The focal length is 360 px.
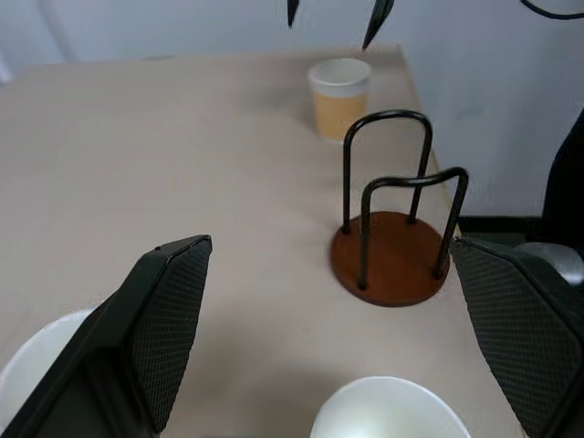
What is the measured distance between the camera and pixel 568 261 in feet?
1.279

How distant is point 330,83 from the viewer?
39.3 centimetres

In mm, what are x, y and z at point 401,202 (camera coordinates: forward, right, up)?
(364, 111, 19)

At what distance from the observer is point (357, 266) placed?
0.302 meters

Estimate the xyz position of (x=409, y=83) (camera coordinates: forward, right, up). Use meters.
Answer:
(0.524, 0.172, 0.203)

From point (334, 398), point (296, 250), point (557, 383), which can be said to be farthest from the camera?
point (296, 250)

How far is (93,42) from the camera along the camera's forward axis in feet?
2.857

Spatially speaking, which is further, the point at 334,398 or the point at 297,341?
the point at 297,341

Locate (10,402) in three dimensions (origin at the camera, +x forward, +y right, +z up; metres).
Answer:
(0.179, -0.143, -0.092)

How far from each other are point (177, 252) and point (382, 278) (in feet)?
0.777

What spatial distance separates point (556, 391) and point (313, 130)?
432mm

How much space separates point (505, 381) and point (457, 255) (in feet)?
0.113

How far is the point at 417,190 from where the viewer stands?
32.0 centimetres

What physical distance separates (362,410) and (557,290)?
0.143 meters

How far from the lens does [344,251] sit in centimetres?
31.5

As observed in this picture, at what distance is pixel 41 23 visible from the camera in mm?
851

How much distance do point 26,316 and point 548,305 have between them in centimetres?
38.0

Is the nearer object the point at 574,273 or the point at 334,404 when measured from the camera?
the point at 334,404

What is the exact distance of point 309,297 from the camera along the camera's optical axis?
0.969 feet

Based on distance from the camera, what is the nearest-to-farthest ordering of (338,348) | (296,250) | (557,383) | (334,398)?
(557,383), (334,398), (338,348), (296,250)

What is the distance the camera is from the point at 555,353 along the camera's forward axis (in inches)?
2.47

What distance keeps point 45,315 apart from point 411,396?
1.011 ft

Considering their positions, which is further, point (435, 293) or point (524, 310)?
point (435, 293)
